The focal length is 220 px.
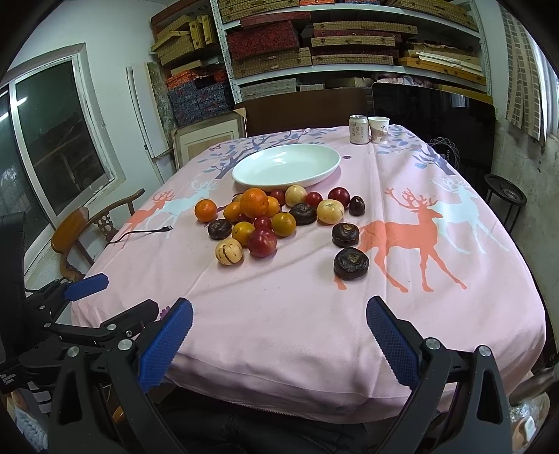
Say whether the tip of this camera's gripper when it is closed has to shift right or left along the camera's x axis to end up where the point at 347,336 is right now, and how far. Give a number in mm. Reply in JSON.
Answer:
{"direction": "right", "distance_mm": 64}

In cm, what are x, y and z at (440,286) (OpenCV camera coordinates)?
(19.3, 5.8, 20.3)

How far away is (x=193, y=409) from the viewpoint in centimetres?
23.7

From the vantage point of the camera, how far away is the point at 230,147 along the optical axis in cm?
78.2

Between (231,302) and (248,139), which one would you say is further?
(248,139)

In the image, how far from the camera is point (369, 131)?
2.055 feet

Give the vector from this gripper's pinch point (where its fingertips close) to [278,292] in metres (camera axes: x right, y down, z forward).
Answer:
(-0.003, 0.027, 0.120)

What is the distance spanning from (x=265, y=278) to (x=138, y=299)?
0.210 metres

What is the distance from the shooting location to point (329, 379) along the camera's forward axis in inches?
6.28

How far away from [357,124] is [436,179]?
0.314 m

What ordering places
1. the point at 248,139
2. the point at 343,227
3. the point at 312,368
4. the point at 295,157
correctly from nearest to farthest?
the point at 312,368, the point at 343,227, the point at 295,157, the point at 248,139

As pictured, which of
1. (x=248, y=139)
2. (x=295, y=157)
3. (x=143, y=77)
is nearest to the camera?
(x=295, y=157)

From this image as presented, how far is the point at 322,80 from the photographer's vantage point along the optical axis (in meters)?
1.169

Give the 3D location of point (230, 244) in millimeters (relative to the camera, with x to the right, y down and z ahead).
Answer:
(-70, 8, 294)

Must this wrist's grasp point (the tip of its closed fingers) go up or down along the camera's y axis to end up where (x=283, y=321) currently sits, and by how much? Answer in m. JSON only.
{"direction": "down", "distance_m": 0.052}

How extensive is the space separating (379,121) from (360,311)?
0.589m

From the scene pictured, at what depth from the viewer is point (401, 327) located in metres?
0.077

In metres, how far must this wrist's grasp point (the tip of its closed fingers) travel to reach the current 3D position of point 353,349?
0.106

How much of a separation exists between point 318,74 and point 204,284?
151.2 centimetres

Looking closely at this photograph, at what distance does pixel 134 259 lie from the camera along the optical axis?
1.158ft

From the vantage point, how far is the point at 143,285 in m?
0.296

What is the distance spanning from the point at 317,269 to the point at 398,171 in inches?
12.68

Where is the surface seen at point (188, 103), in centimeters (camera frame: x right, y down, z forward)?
(-74.9, -109.5, 138.1)

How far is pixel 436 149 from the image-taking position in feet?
3.412

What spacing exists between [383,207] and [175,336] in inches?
13.82

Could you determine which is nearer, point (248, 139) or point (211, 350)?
point (211, 350)

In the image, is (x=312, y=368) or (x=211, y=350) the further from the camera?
(x=211, y=350)
